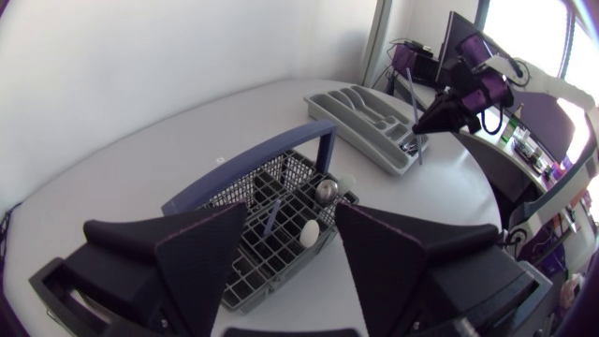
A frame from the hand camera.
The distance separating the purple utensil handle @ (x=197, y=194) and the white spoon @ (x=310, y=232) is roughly 121 millimetres.
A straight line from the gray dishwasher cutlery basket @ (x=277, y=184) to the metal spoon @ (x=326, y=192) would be 67 millimetres long.
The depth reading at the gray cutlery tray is 558 millimetres.
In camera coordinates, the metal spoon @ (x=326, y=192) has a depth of 258 millimetres.
